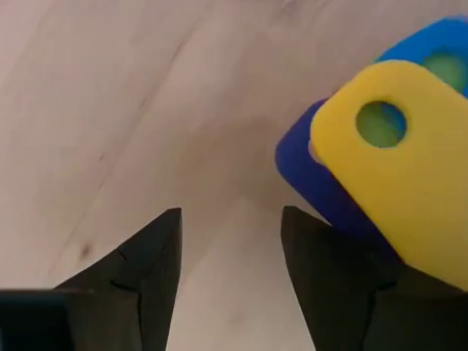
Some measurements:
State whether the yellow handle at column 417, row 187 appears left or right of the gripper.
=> right
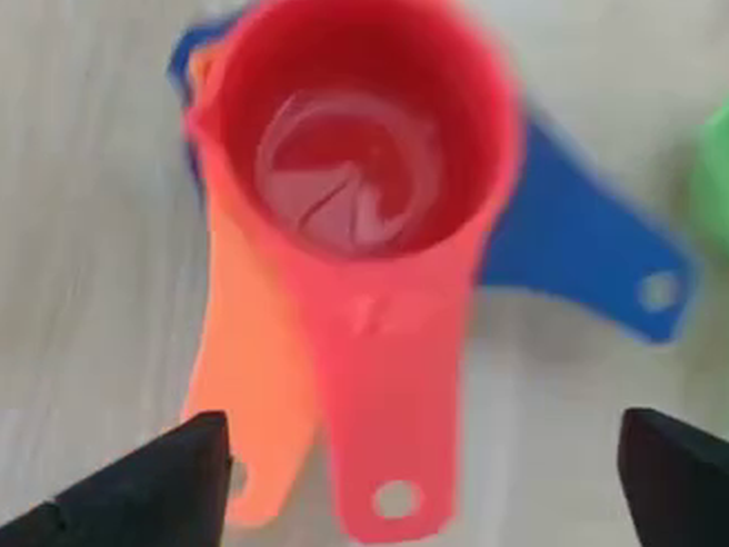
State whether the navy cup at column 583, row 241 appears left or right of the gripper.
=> right
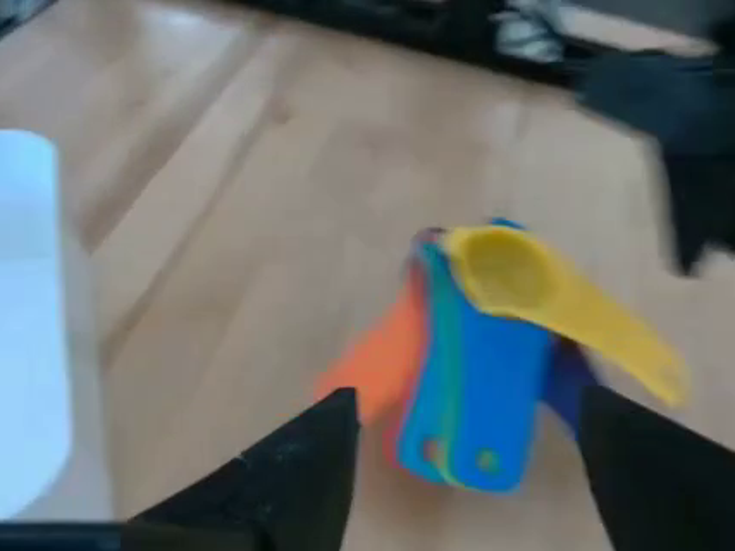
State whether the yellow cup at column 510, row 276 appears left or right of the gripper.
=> right
